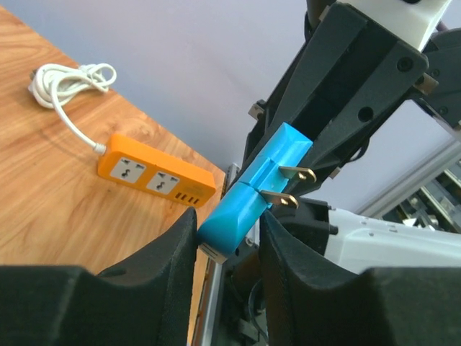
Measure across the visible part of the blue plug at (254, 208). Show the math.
Real size ≈ 6.6 cm
Edges: (213, 259), (309, 140)
Size in pixels = √((309 − 213)² + (259 − 140)²) = 153 px
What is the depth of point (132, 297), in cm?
5.0
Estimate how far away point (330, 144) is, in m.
0.166
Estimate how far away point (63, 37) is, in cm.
55.5
